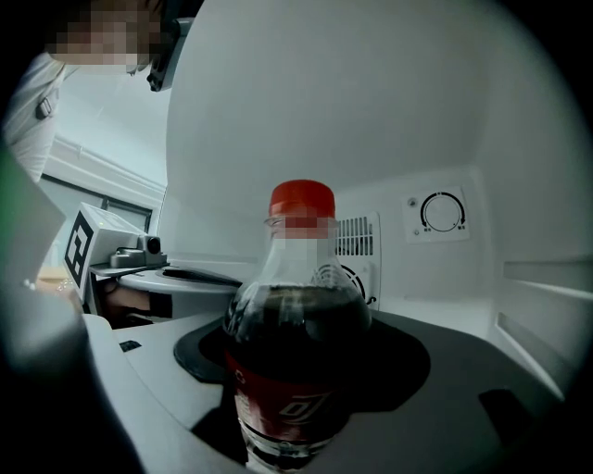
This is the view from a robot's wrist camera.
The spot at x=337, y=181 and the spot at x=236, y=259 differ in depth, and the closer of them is the spot at x=337, y=181.
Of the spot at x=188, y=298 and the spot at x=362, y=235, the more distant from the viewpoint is the spot at x=362, y=235.
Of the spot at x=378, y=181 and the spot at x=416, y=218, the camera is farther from the spot at x=378, y=181.
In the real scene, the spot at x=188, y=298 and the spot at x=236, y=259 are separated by 18 cm, point to point.
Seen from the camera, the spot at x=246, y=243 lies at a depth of 26 cm.
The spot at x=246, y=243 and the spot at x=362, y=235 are 21 cm apart.
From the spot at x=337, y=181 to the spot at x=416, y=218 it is 10 cm.
